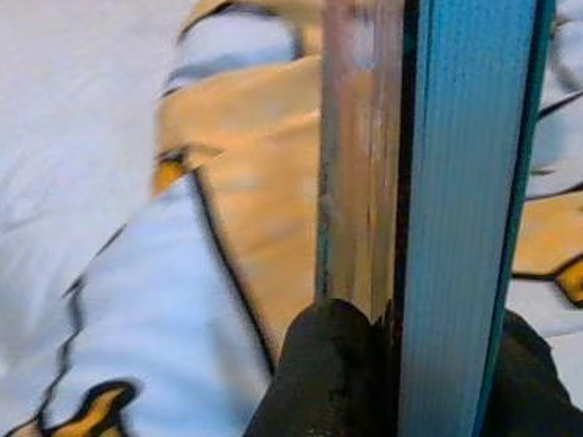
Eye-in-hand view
Q1. Estimate the camera's range to the point at (467, 299).
A1. 6.0 cm

Q2. depth from camera for the point at (368, 398)
A2. 6.6 cm

Q3. Which is the more faraway one, the point at (264, 41) or the point at (145, 362)?
A3. the point at (264, 41)

Q4. From the camera, how far is the point at (333, 318)?
A4. 8.0 cm

Q5. Kindly provide the distance between the point at (264, 41) and the point at (467, 299).
A5. 39.4 cm

Q6. Say the depth of the point at (238, 38).
A6. 43.9 cm

Q7. Depth to the point at (124, 117), please.
A7. 55.9 cm

Q8. Distance of the point at (368, 398) relative to the point at (145, 362)?
A8. 17.5 cm

